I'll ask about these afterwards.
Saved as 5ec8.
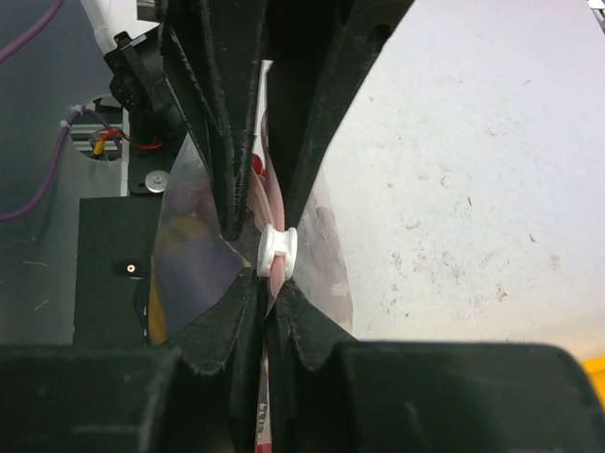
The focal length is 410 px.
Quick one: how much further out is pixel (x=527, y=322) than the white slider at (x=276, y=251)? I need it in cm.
Roughly 37.7 cm farther from the camera.
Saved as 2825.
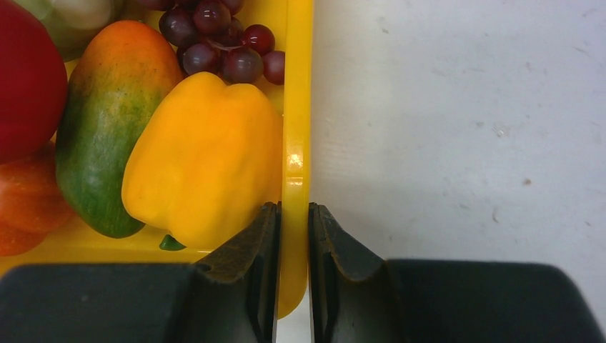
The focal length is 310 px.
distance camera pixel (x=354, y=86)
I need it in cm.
I'd say 20.4 cm.
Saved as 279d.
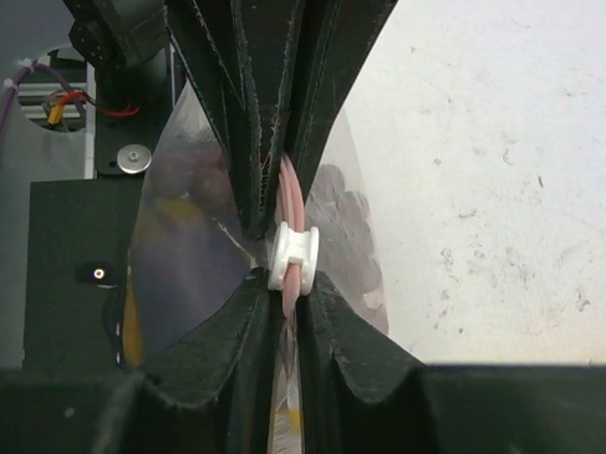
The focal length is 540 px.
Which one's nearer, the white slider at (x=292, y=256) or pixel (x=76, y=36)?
It looks like the white slider at (x=292, y=256) is nearer.
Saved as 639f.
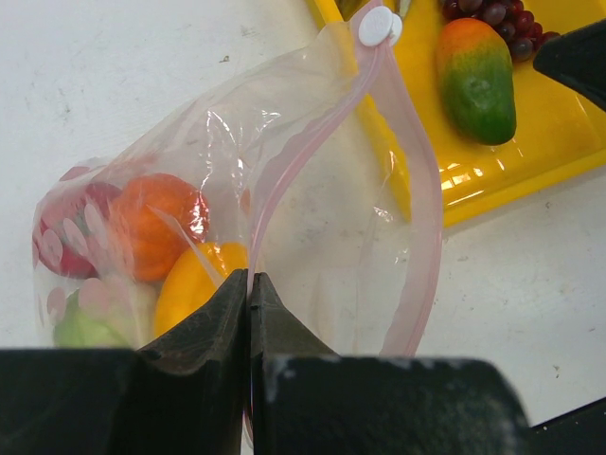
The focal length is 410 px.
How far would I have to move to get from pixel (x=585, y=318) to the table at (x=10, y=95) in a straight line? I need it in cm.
About 58.2 cm apart.
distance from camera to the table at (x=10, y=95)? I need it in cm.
The camera is 36.9 cm from the table at (x=10, y=95).
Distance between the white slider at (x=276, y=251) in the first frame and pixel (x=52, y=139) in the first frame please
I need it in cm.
Approximately 46.1 cm.
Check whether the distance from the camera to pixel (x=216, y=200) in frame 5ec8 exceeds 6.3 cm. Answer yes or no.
Yes.
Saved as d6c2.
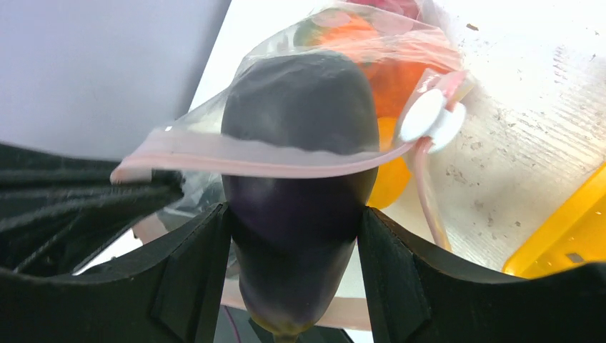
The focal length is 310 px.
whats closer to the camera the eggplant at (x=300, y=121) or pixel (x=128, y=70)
The eggplant at (x=300, y=121), I think.
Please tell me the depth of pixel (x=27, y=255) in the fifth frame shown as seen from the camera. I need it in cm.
Maybe 13.0 cm.
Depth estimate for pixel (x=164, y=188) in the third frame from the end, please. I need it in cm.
I'd say 23.3 cm.
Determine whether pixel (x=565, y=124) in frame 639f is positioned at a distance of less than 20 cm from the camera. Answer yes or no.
No.
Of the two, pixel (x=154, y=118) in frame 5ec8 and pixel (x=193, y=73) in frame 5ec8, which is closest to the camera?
Pixel (x=193, y=73) in frame 5ec8 is closer.
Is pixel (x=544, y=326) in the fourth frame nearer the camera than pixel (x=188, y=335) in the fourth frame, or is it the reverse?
Pretty sure it's pixel (x=188, y=335) in the fourth frame.
